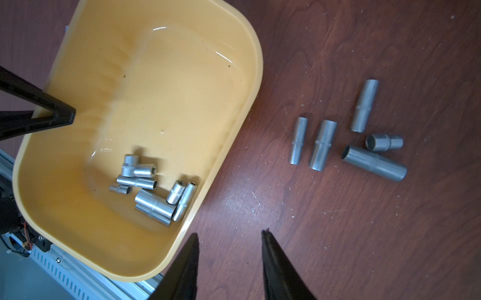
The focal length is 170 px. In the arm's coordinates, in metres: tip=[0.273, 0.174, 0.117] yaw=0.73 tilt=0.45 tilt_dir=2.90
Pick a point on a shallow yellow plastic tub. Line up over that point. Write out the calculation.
Shallow yellow plastic tub: pixel (157, 69)
Where the gripper would land: (259, 185)
Error right in the image ≈ -0.131 m
Error up in the image ≈ 0.133 m
Image right, in the arm's axes = (cos(yaw), sin(yaw)) = (cos(0.73), sin(0.73)) = (0.745, 0.667)
Image up, in the arm's axes = (-sin(yaw), cos(yaw)) = (-0.667, 0.745)
Move = error right · image right + error up · image up = -0.131 · (0.745, 0.667) + 0.133 · (-0.667, 0.745) = (-0.186, 0.012) m
Goal = tip + move = (0.273, 0.174) + (-0.186, 0.012) = (0.087, 0.186) m
Length of the move = √((-0.186)² + 0.012²) = 0.186 m
Lined up already (within 0.02 m)? 0.186 ≥ 0.02, so no
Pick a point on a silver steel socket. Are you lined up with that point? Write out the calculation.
Silver steel socket: pixel (189, 191)
Where the gripper would land: (259, 185)
Error right in the image ≈ -0.084 m
Error up in the image ≈ -0.010 m
Image right, in the arm's axes = (cos(yaw), sin(yaw)) = (cos(0.73), sin(0.73)) = (0.745, 0.667)
Image up, in the arm's axes = (-sin(yaw), cos(yaw)) = (-0.667, 0.745)
Move = error right · image right + error up · image up = -0.084 · (0.745, 0.667) + (-0.010) · (-0.667, 0.745) = (-0.056, -0.063) m
Goal = tip + move = (0.273, 0.174) + (-0.056, -0.063) = (0.217, 0.111) m
Length of the move = √((-0.056)² + (-0.063)²) = 0.084 m
Lined up (within 0.02 m)? 0.084 ≥ 0.02, so no
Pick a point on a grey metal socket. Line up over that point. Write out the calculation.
Grey metal socket: pixel (369, 89)
Where the gripper would land: (259, 185)
Error right in the image ≈ 0.099 m
Error up in the image ≈ 0.096 m
Image right, in the arm's axes = (cos(yaw), sin(yaw)) = (cos(0.73), sin(0.73)) = (0.745, 0.667)
Image up, in the arm's axes = (-sin(yaw), cos(yaw)) = (-0.667, 0.745)
Move = error right · image right + error up · image up = 0.099 · (0.745, 0.667) + 0.096 · (-0.667, 0.745) = (0.010, 0.138) m
Goal = tip + move = (0.273, 0.174) + (0.010, 0.138) = (0.283, 0.312) m
Length of the move = √(0.010² + 0.138²) = 0.138 m
Lined up already (within 0.02 m)? 0.138 ≥ 0.02, so no
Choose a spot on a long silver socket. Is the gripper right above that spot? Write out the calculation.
Long silver socket: pixel (366, 159)
Where the gripper would land: (259, 185)
Error right in the image ≈ 0.099 m
Error up in the image ≈ 0.037 m
Image right, in the arm's axes = (cos(yaw), sin(yaw)) = (cos(0.73), sin(0.73)) = (0.745, 0.667)
Image up, in the arm's axes = (-sin(yaw), cos(yaw)) = (-0.667, 0.745)
Move = error right · image right + error up · image up = 0.099 · (0.745, 0.667) + 0.037 · (-0.667, 0.745) = (0.049, 0.094) m
Goal = tip + move = (0.273, 0.174) + (0.049, 0.094) = (0.322, 0.268) m
Length of the move = √(0.049² + 0.094²) = 0.106 m
Lined up (within 0.02 m)? 0.106 ≥ 0.02, so no
